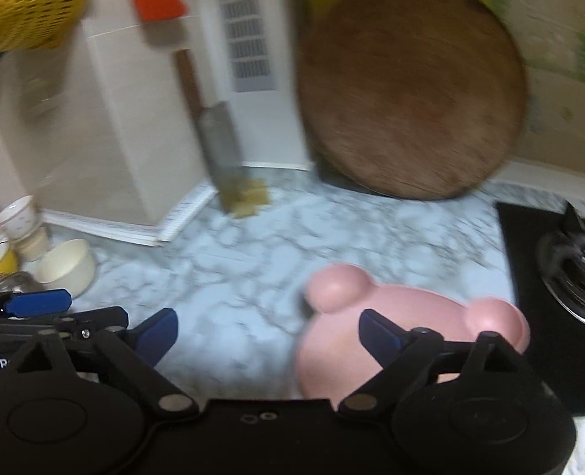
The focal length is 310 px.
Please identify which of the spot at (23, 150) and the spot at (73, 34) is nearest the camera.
spot at (73, 34)
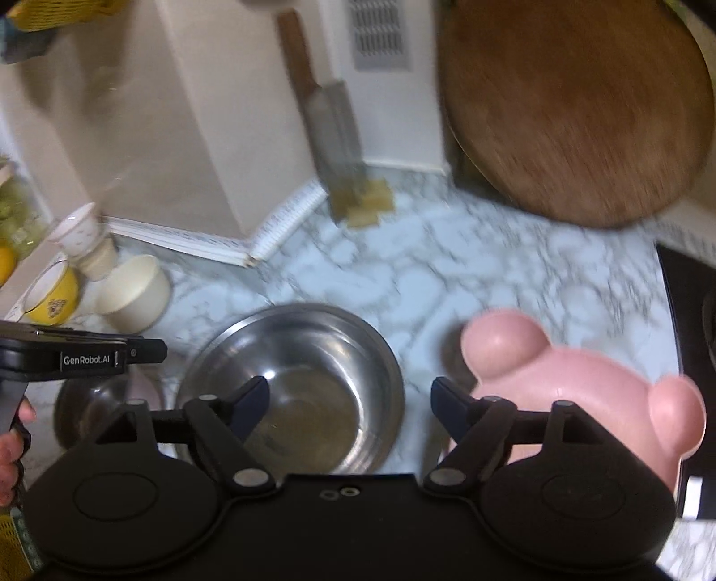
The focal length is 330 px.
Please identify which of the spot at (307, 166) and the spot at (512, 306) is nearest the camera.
spot at (512, 306)
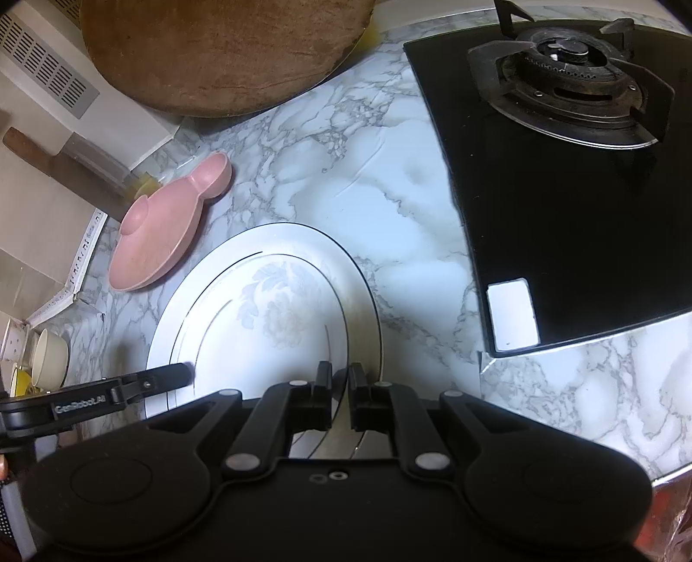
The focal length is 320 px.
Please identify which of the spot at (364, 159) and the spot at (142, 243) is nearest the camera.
spot at (364, 159)
